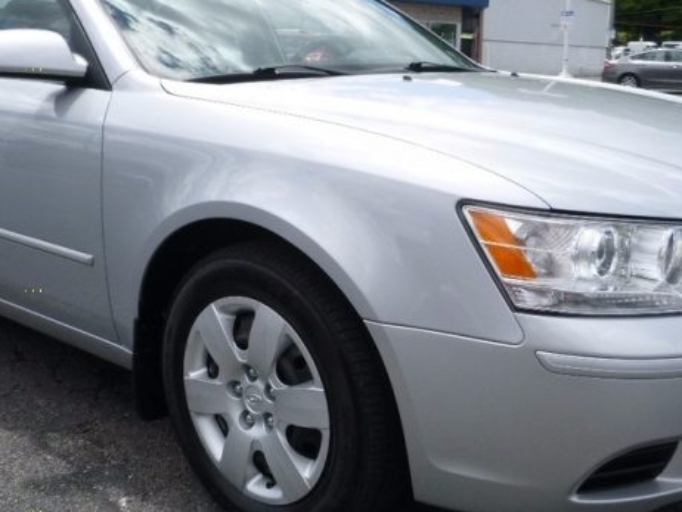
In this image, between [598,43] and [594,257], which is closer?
[594,257]

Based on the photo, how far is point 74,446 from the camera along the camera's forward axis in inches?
110

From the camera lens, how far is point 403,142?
77.8 inches

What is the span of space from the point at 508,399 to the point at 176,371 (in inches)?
37.5

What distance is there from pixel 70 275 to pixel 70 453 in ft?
1.83

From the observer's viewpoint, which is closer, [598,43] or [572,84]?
[572,84]

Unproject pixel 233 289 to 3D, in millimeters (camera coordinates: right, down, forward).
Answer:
(-257, 81, 2163)

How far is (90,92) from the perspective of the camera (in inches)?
101

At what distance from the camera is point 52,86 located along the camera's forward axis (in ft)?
8.86

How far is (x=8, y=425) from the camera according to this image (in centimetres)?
295

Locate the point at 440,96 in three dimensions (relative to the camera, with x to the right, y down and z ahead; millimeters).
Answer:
(277, -444, 2489)

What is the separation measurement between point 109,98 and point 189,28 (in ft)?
1.24

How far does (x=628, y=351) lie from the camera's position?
1.72m

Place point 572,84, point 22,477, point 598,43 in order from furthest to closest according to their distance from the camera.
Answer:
point 598,43, point 572,84, point 22,477

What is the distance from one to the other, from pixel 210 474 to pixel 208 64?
45.7 inches

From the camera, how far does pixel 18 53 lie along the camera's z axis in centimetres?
249

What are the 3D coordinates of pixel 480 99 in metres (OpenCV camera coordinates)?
(0.39, -0.43, 2.48)

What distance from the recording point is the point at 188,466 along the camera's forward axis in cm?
267

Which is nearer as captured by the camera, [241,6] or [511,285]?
[511,285]

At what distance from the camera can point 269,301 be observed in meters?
2.08

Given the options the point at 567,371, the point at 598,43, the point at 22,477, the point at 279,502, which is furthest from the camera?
the point at 598,43

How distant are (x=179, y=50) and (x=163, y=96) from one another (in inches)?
11.1

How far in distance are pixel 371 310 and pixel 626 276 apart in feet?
1.69
